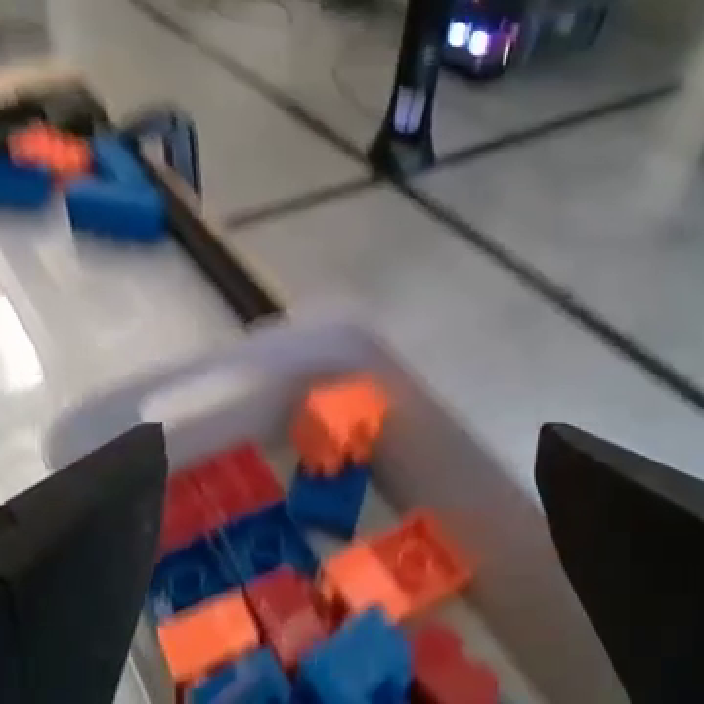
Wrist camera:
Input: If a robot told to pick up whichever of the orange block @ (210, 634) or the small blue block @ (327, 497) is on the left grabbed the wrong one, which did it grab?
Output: The small blue block.
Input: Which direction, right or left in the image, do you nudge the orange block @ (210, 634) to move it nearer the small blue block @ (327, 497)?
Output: Right.
